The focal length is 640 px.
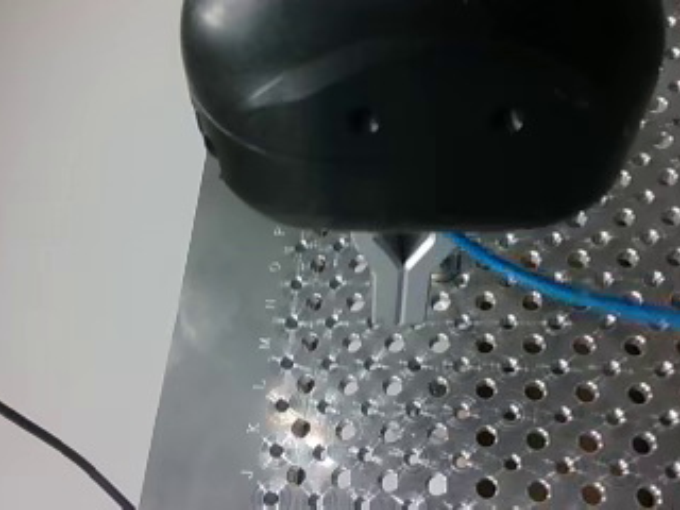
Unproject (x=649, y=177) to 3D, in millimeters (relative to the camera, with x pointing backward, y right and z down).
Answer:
(-294, 140, -35)

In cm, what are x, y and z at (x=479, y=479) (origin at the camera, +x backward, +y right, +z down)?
(-26.0, 5.6, 9.1)

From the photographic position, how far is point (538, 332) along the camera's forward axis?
27.8cm

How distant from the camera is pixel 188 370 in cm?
30.9

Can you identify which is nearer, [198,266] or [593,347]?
[593,347]

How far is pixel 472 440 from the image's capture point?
26.6cm

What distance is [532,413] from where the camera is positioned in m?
0.265

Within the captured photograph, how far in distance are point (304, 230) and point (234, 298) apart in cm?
4.9

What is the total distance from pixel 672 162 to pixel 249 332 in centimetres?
21.1

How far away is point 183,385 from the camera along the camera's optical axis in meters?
0.307

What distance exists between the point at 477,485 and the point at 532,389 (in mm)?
46

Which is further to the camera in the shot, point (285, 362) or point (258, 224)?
point (258, 224)

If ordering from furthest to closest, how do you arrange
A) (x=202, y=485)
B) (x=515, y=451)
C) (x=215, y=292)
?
(x=215, y=292)
(x=202, y=485)
(x=515, y=451)

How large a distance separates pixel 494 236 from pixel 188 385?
6.31 inches

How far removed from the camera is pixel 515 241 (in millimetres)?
298

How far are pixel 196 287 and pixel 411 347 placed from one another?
0.375ft

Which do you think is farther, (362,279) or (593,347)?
(362,279)

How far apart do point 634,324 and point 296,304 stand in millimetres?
150

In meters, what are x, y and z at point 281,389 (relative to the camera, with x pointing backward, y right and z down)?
(-0.295, -0.027, 0.062)

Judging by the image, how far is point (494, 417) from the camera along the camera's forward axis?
26.8 cm

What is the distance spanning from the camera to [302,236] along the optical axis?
32.6 cm

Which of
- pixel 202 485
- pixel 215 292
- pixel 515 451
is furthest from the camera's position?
pixel 215 292

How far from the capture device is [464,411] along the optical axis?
0.904ft
